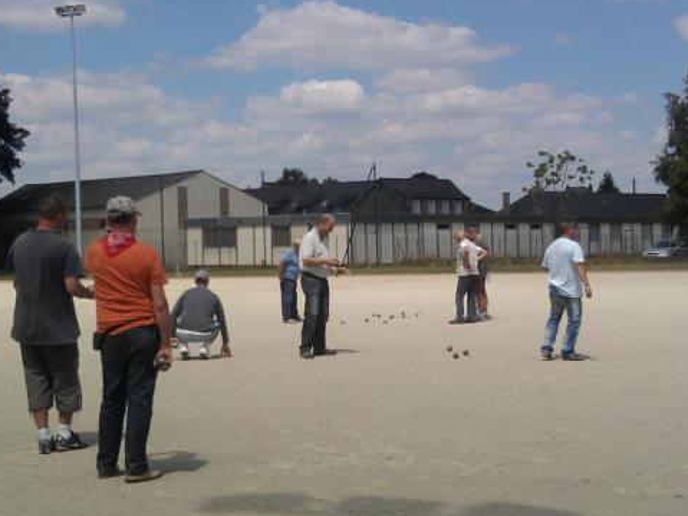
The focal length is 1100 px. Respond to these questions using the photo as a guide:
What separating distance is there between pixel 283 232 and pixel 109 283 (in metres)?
61.9

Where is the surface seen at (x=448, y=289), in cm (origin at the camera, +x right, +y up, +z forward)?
(343, -104, 3616)

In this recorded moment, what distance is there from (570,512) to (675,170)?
69802 mm

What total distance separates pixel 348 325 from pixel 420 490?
13.5 meters

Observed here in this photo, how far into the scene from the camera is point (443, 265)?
211 ft

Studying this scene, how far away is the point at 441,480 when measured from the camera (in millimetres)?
7087

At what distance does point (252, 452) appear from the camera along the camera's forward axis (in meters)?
8.16

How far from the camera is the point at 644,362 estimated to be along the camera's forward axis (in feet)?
43.5

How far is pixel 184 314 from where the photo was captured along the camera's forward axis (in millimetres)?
14620

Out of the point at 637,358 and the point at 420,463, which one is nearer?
the point at 420,463

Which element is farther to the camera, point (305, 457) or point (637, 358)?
point (637, 358)

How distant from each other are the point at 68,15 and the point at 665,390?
152 feet

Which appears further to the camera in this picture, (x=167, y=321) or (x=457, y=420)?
(x=457, y=420)

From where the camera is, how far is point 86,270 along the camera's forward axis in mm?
8576

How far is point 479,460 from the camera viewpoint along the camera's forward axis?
7667mm

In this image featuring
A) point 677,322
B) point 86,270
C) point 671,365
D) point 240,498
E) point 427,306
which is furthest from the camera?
point 427,306

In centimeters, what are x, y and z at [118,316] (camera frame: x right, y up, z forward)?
(-151, -40, 738)

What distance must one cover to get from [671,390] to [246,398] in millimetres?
4205

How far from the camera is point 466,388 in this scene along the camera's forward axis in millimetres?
11246

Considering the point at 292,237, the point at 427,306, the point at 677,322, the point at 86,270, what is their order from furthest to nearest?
the point at 292,237 → the point at 427,306 → the point at 677,322 → the point at 86,270

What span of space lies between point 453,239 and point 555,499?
6435cm

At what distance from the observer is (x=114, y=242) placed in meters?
7.49

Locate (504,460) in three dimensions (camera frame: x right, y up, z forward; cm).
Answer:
(112, -141, 766)
